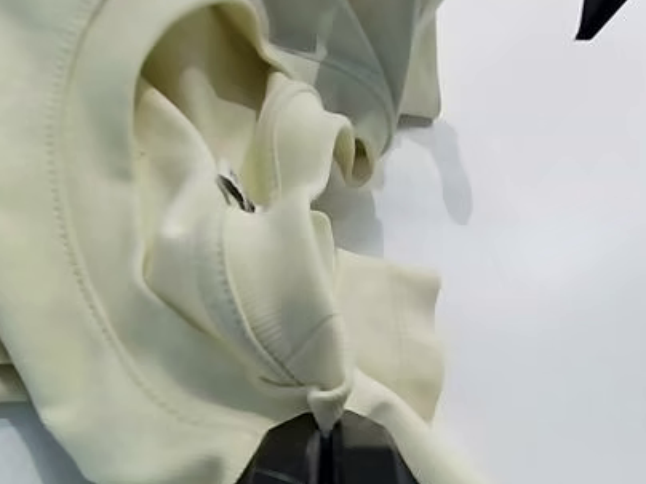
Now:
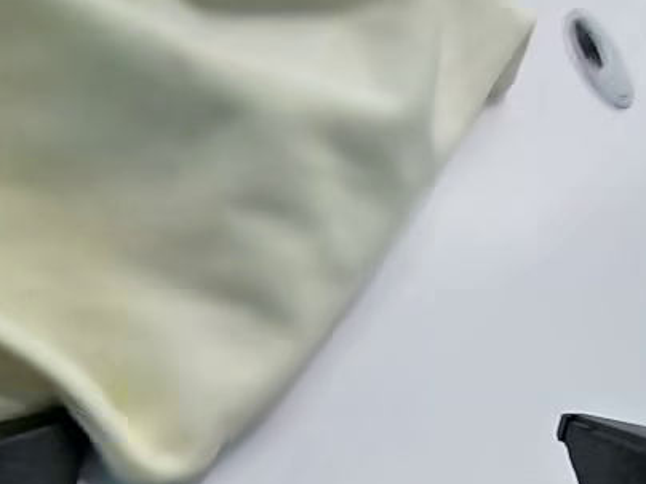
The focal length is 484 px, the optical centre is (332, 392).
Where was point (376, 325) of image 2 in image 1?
[554, 478]
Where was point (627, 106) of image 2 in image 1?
out of view
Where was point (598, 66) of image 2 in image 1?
out of view
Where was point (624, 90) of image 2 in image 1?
out of view
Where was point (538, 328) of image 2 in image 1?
out of view
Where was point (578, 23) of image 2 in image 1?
out of view
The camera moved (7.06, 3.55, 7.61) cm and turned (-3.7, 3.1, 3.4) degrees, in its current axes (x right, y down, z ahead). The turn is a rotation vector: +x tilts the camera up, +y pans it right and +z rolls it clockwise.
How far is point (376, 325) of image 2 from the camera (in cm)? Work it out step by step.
Same point in image 1: (554, 478)
Lens distortion: small
Corrected for the turn = (554, 478) rotated by (3.7, -3.1, -3.4) degrees = (525, 432)
Parallax in x = 525 - 376 = 149 px
Pixels from centre = 525 - 332 = 193 px
Depth = (focal length * move right - pixels from centre * move ahead) / parallax = (484 * 7.06 - 193 * 7.61) / 149 = (3417.04 - 1468.73) / 149 = 1948.31 / 149 = 13.1 cm
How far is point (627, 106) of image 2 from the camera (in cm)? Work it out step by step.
Same point in image 1: out of view, so can't triangulate
Depth by eye ~ 26.9 cm
